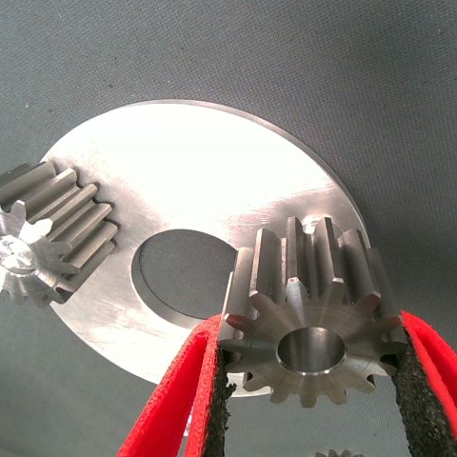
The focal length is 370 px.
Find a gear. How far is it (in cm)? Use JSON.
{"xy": [40, 235], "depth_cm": 10.9}
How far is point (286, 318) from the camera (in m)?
0.078
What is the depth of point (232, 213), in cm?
12.9
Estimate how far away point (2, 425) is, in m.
0.237
